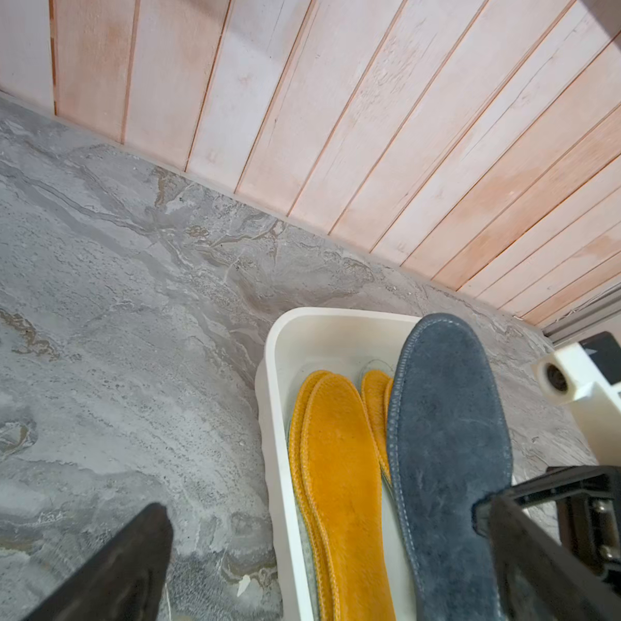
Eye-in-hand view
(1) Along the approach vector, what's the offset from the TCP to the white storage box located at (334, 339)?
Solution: approximately 24.5 cm
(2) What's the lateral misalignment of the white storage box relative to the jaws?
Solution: right 0.4 cm
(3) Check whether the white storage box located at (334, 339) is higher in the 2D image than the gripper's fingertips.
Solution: yes
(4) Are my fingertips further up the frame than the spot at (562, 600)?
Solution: yes
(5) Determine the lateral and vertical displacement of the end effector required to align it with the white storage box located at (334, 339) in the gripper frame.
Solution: right 0.4 cm, then down 9.1 cm
